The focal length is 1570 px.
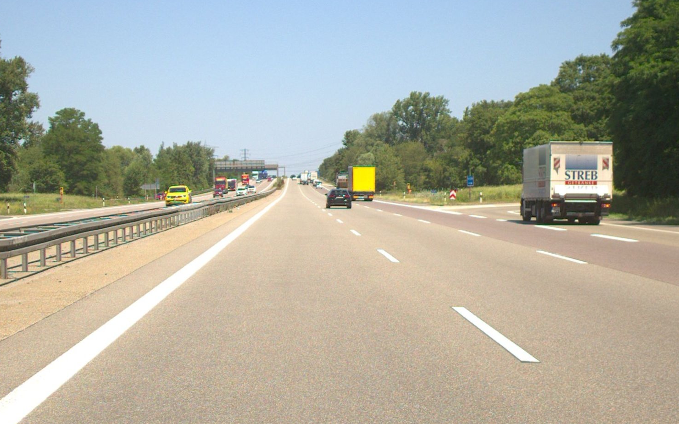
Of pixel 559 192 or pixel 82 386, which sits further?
pixel 559 192

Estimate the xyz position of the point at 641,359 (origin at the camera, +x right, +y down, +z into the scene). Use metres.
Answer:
(2.69, 1.31, 14.06)

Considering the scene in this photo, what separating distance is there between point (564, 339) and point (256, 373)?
13.9 feet

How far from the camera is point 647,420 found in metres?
10.4

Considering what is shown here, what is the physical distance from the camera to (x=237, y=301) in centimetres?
2052

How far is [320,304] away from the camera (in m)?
20.0

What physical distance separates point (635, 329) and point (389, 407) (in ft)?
21.8

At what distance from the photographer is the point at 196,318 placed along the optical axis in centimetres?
1787

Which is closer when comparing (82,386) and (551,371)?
(82,386)

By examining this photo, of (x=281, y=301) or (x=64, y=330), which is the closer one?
(x=64, y=330)

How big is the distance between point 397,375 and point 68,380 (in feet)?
8.69

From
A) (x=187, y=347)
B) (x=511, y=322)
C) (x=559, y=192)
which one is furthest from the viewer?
(x=559, y=192)

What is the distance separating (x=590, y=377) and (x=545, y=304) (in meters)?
7.84

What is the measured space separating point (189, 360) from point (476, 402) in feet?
11.1

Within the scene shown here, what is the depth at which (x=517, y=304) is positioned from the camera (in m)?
20.4

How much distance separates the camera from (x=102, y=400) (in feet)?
36.4

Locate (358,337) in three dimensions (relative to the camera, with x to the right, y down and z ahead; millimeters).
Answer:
(194, 1254, 15884)

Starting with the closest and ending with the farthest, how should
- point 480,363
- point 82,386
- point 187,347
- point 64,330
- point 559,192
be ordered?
point 82,386, point 480,363, point 187,347, point 64,330, point 559,192

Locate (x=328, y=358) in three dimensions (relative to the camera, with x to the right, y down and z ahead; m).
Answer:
(-0.10, 1.29, 13.92)

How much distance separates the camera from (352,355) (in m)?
13.9

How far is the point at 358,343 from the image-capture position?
15.2 meters

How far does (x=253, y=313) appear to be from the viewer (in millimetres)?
18730

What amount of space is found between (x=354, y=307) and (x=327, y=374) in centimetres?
683
